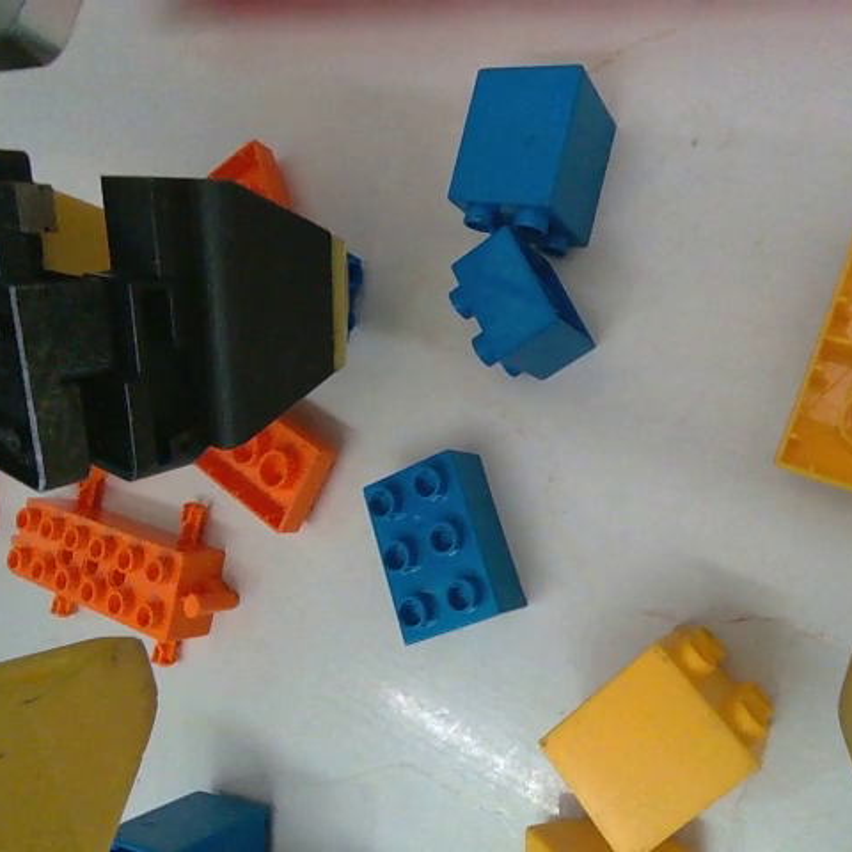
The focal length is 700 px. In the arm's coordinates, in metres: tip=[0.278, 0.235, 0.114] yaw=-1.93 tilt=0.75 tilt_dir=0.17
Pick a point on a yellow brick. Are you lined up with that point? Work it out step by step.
Yellow brick: pixel (671, 735)
Where the gripper would land if lowered vertically: (661, 608)
Gap right in the image: about 0.009 m
Gap up in the image: about -0.023 m
Image right, in the arm's axes = (cos(yaw), sin(yaw)) = (cos(-1.93), sin(-1.93)) = (-0.352, -0.936)
Image up, in the arm's axes = (-sin(yaw), cos(yaw)) = (0.936, -0.352)
Move = gap right * image right + gap up * image up = 0.009 * (-0.352, -0.936) + (-0.023) * (0.936, -0.352) = (-0.025, 0.000) m
Goal = tip + move = (0.278, 0.235) + (-0.025, 0.000) = (0.253, 0.235) m
Length of the move = sqrt((-0.025)^2 + 0.000^2) = 0.025 m
Lined up (within 0.02 m)? 0.025 >= 0.02, so no
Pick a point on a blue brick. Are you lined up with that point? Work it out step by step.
Blue brick: pixel (446, 558)
Where the gripper would land if lowered vertically: (661, 608)
Gap right in the image: about -0.054 m
Gap up in the image: about 0.014 m
Image right, in the arm's axes = (cos(yaw), sin(yaw)) = (cos(-1.93), sin(-1.93)) = (-0.352, -0.936)
Image up, in the arm's axes = (-sin(yaw), cos(yaw)) = (0.936, -0.352)
Move = gap right * image right + gap up * image up = -0.054 * (-0.352, -0.936) + 0.014 * (0.936, -0.352) = (0.032, 0.046) m
Goal = tip + move = (0.278, 0.235) + (0.032, 0.046) = (0.310, 0.281) m
Length of the move = sqrt(0.032^2 + 0.046^2) = 0.056 m
Lined up (within 0.02 m)? 0.056 >= 0.02, so no
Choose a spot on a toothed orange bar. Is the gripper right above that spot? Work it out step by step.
Toothed orange bar: pixel (155, 581)
Where the gripper would land if lowered vertically: (661, 608)
Gap right in the image: about -0.167 m
Gap up in the image: about 0.004 m
Image right, in the arm's axes = (cos(yaw), sin(yaw)) = (cos(-1.93), sin(-1.93)) = (-0.352, -0.936)
Image up, in the arm's axes = (-sin(yaw), cos(yaw)) = (0.936, -0.352)
Move = gap right * image right + gap up * image up = -0.167 * (-0.352, -0.936) + 0.004 * (0.936, -0.352) = (0.063, 0.155) m
Goal = tip + move = (0.278, 0.235) + (0.063, 0.155) = (0.341, 0.390) m
Length of the move = sqrt(0.063^2 + 0.155^2) = 0.167 m
Lined up (within 0.02 m)? 0.167 >= 0.02, so no
